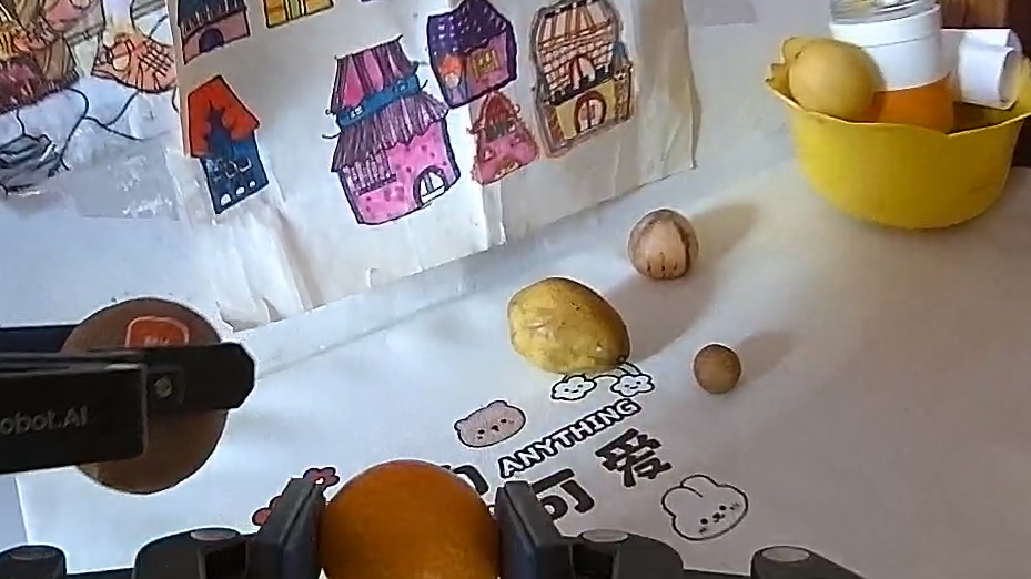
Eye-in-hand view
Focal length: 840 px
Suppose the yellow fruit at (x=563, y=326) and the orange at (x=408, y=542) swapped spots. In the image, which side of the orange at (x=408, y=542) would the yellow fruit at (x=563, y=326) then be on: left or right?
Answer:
left
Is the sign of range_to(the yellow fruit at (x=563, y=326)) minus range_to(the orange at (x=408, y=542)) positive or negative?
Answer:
positive
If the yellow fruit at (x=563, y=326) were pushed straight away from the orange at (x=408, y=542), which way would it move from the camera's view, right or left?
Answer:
right
